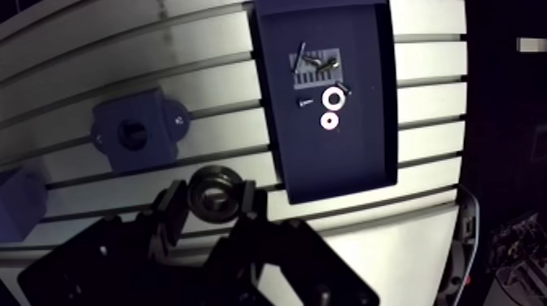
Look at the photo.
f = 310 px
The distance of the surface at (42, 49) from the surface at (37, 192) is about 188 mm.
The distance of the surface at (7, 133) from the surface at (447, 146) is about 573 mm.
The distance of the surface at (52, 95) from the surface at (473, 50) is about 1588 mm.
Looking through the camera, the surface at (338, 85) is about 301 mm away.
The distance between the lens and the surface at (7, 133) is 302 mm.
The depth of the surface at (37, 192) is 330 mm.
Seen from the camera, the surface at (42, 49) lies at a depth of 266 mm.
